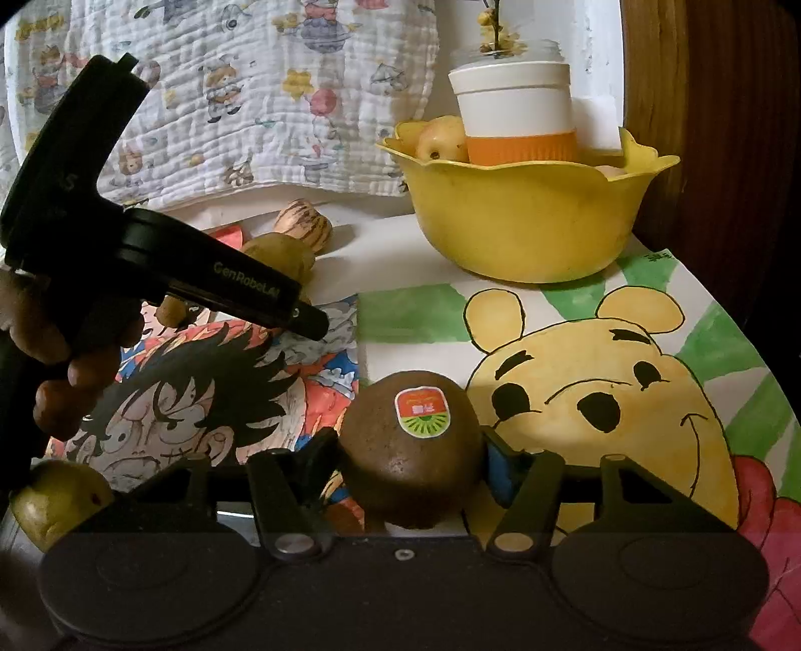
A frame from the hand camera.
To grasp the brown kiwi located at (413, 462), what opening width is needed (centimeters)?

Somewhere near 5 cm.

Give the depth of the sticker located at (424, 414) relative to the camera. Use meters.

Roughly 0.12 m from the viewpoint.

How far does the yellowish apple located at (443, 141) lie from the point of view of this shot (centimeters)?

25 cm, roughly.

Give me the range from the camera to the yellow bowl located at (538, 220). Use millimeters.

195 mm from the camera.

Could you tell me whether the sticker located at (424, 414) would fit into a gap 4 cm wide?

yes

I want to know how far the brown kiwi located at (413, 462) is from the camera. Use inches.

Close to 4 in.

